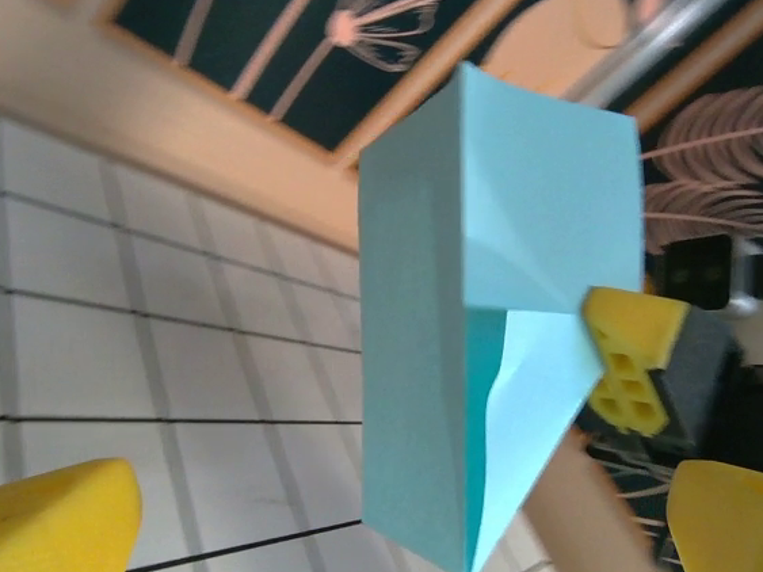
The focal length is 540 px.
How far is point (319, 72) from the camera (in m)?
0.620
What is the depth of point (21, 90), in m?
0.488
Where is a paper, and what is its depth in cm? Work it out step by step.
Pixel: (500, 201)
Edges: (499, 81), (504, 533)
Size in the image = √((504 - 499)² + (533 - 81)²) = 452 px
True size ≈ 17.4 cm
Depth = focal length · true size / size in the image = 540 · 17.4 / 452 = 20.8 cm
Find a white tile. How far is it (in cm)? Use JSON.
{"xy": [64, 255], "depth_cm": 42.0}
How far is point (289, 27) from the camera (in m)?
0.564
